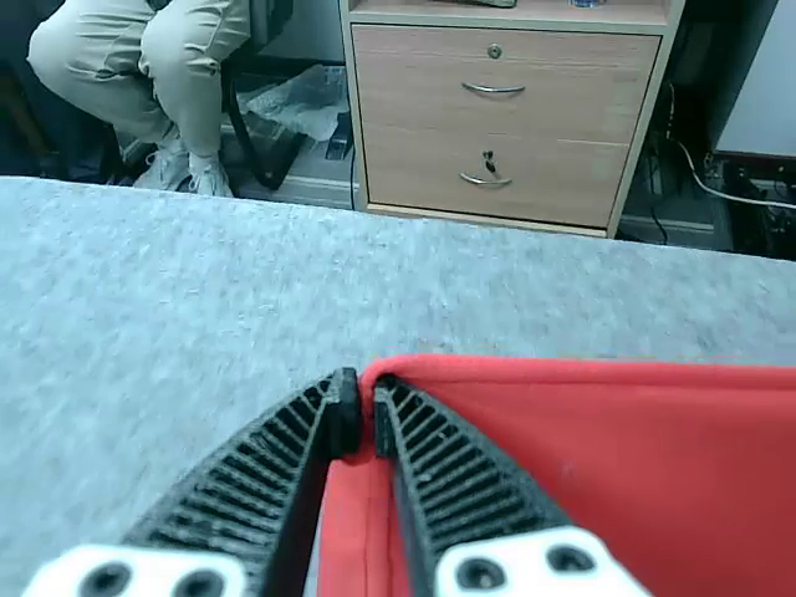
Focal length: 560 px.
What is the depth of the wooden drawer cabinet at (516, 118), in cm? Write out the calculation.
True span ≈ 50.0 cm
Endpoints: (352, 118), (648, 118)
Apparent span = 648 − 352 = 296 px
Depth = focal length × true span ÷ apparent span = 560 × 50.0 ÷ 296 = 94.6 cm
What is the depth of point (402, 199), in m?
1.156
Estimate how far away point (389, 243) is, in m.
0.369
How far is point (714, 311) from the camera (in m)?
0.296
